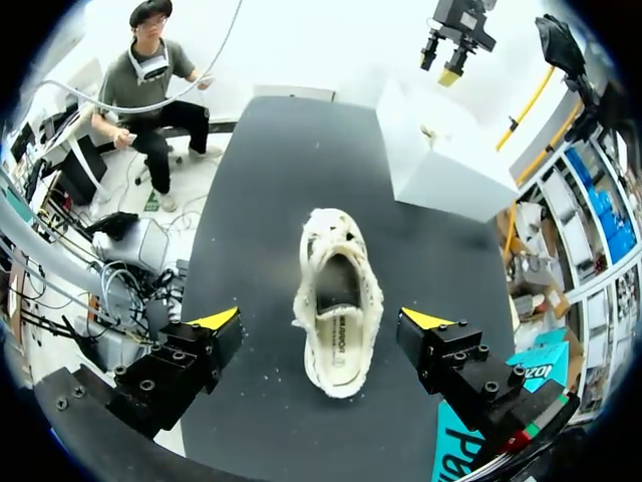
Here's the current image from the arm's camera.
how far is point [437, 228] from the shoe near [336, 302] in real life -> 0.300 m
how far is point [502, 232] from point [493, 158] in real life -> 1.623 m
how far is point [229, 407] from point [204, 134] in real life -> 1.479 m
